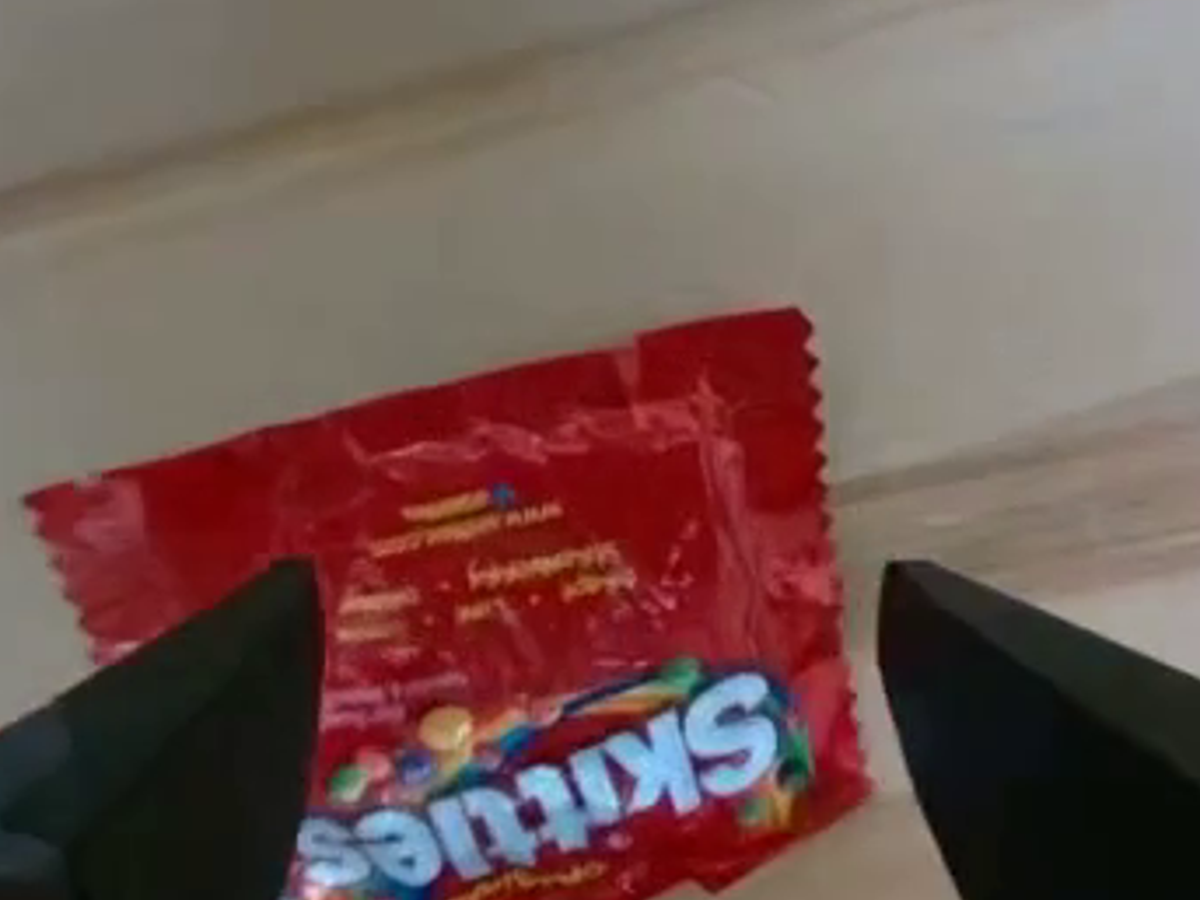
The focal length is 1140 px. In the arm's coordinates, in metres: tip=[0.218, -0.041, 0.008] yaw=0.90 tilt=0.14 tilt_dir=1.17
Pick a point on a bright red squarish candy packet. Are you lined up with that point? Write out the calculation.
Bright red squarish candy packet: at (551, 516)
Spot straight below the gripper: (579, 547)
Offset right in the picture ≈ -0.003 m
Offset up in the picture ≈ 0.004 m
Picture right, in the arm's axes = (cos(yaw), sin(yaw)) = (cos(0.90), sin(0.90)) = (0.622, 0.783)
Picture up, in the arm's axes = (-sin(yaw), cos(yaw)) = (-0.783, 0.622)
Move = offset right × picture right + offset up × picture up = -0.003 × (0.622, 0.783) + 0.004 × (-0.783, 0.622) = (-0.005, 0.000) m
Goal = tip + move = (0.218, -0.041) + (-0.005, 0.000) = (0.213, -0.041) m
Distance to move = √((-0.005)² + 0.000²) = 0.005 m
Lined up (within 0.02 m)? 0.005 < 0.02, so yes
